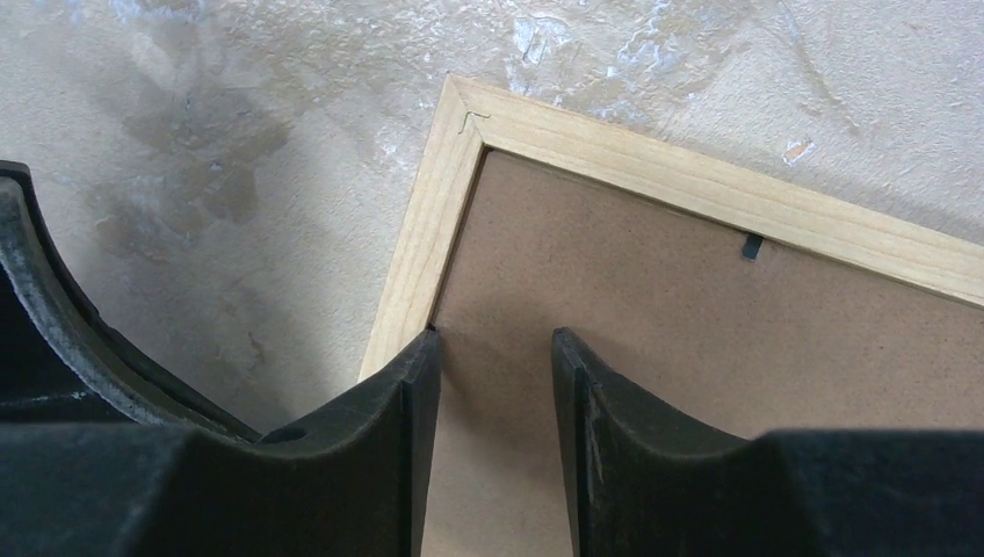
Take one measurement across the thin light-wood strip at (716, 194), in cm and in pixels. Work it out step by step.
True size ≈ 1.5 cm
Endpoints: (709, 217), (727, 162)
Size in the image = √((727 - 709)² + (217 - 162)²) = 58 px
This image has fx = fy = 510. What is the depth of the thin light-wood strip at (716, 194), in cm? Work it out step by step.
Depth = focal length × true size / size in the image = 510 × 1.5 / 58 = 13.2 cm
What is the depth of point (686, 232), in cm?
14.4
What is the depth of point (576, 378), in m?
0.103
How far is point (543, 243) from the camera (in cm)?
14.7
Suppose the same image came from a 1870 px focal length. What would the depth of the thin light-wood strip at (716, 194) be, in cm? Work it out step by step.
Depth = focal length × true size / size in the image = 1870 × 1.5 / 58 = 48.4 cm
